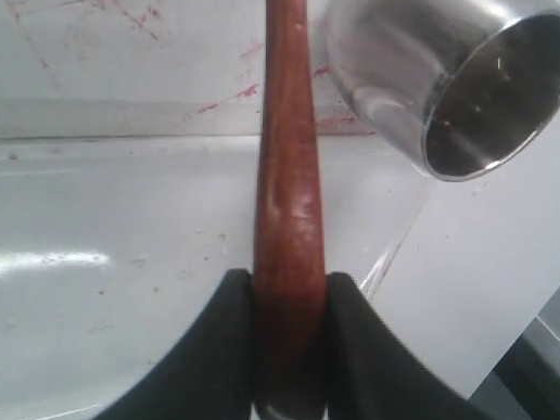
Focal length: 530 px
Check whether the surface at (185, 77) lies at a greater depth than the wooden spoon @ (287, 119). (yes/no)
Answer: Yes
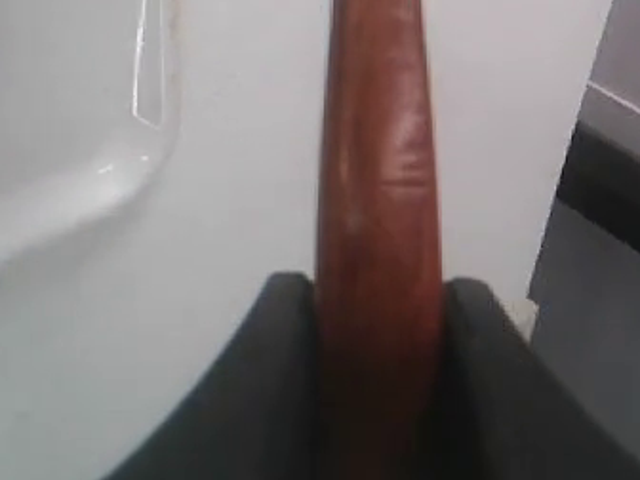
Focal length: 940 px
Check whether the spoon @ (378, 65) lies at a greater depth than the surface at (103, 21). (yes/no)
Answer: No
